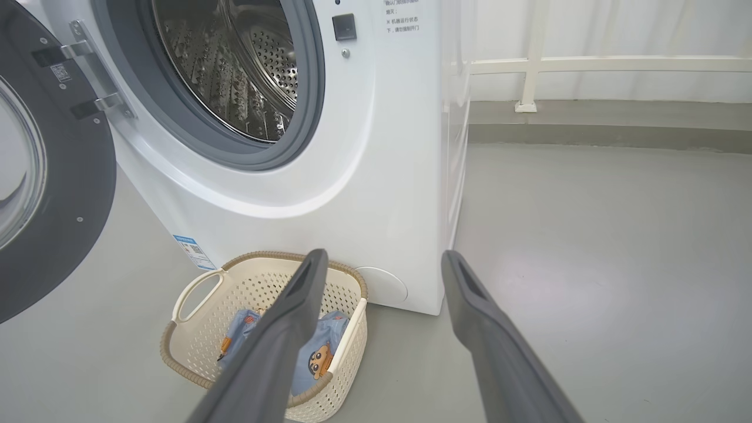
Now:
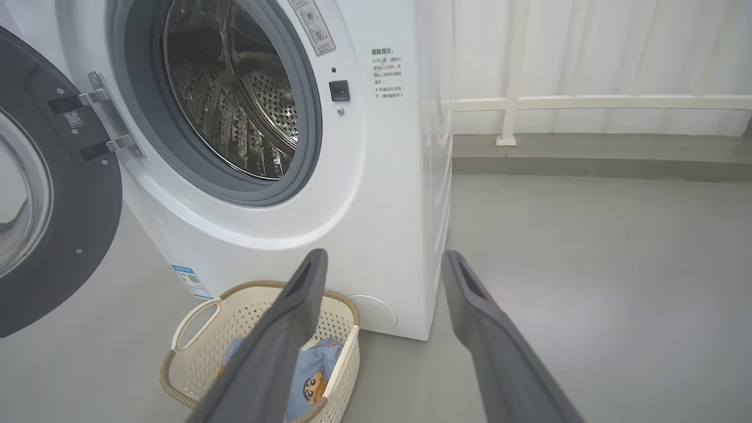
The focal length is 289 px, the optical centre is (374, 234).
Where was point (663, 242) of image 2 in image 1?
[694, 217]
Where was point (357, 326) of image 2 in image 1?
[365, 300]
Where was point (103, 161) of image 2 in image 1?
[95, 120]
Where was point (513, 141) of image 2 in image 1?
[534, 107]
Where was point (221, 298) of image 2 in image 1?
[223, 269]
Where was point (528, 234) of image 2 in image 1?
[547, 207]
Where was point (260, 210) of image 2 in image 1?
[259, 175]
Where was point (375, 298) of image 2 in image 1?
[383, 270]
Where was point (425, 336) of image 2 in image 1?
[436, 310]
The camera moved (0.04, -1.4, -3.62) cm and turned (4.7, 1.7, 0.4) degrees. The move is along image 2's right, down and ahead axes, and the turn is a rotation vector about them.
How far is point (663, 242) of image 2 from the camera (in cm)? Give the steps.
In image 1: (694, 217)
Lens distortion: too large to triangulate
Estimated depth: about 69.6 cm
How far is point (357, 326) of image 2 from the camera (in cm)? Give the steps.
In image 1: (365, 300)
Lens distortion: small
Corrected for the turn = (365, 300) rotated by (-4.7, -1.7, -0.4) degrees = (357, 326)
Disparity in x = 357 - 357 = 0 px, too small to triangulate
Estimated depth: about 45.0 cm
